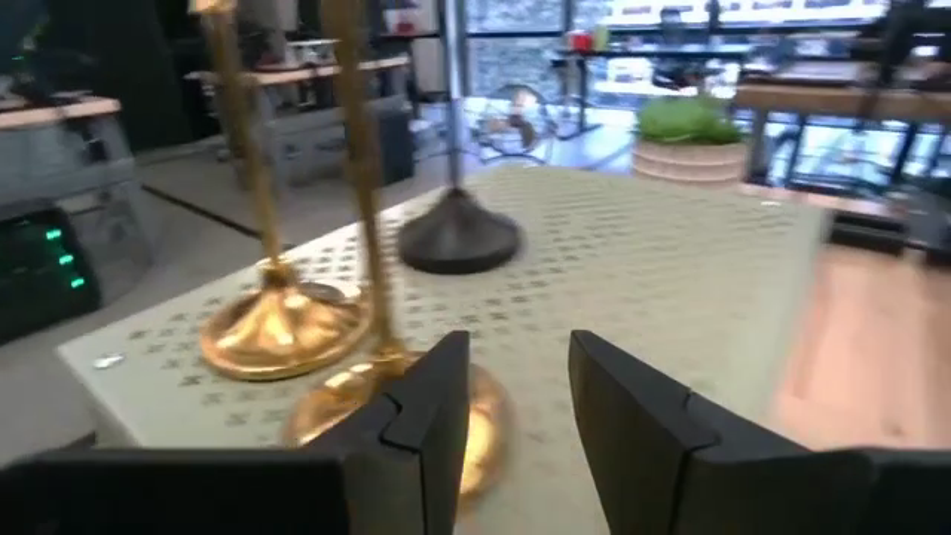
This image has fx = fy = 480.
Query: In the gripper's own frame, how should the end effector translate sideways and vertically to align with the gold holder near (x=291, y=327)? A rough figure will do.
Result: Move 82 mm left and 28 mm down.
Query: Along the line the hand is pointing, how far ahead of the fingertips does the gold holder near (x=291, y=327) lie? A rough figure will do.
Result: The gold holder near (x=291, y=327) is 71 mm ahead.
